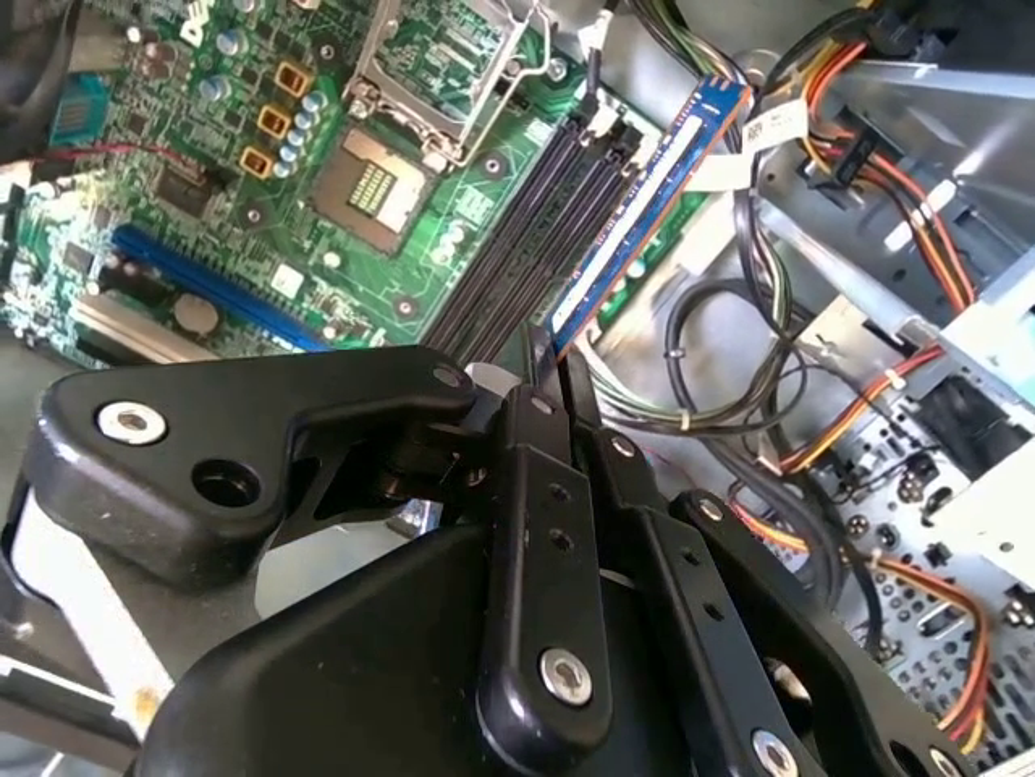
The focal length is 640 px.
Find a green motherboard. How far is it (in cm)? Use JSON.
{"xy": [311, 198], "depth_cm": 26.9}
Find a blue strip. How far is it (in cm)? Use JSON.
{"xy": [131, 242], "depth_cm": 27.4}
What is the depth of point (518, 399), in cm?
12.2
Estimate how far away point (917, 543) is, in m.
0.271
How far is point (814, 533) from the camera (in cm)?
24.9
